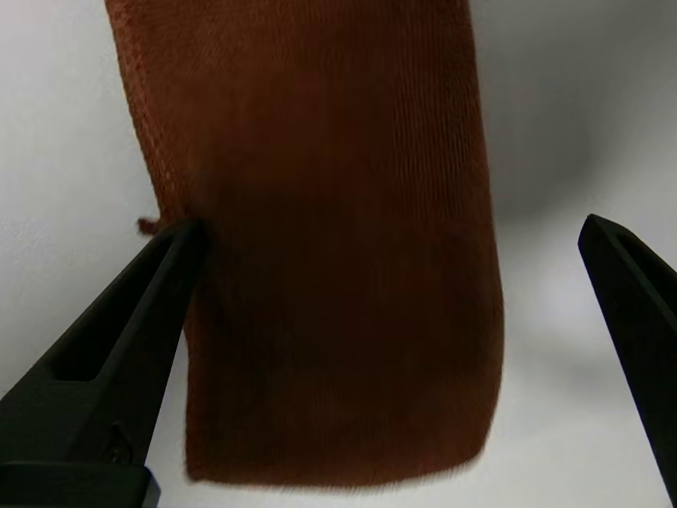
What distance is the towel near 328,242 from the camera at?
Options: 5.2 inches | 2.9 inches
5.2 inches
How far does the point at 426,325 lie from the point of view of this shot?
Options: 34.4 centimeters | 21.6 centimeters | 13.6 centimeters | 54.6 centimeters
13.6 centimeters
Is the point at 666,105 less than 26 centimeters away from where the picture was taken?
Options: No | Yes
Yes
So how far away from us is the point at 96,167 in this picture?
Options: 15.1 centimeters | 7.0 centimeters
15.1 centimeters
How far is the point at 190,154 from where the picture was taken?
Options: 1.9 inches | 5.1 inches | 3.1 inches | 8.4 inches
5.1 inches
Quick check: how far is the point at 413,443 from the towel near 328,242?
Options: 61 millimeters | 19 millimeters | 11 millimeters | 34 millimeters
61 millimeters
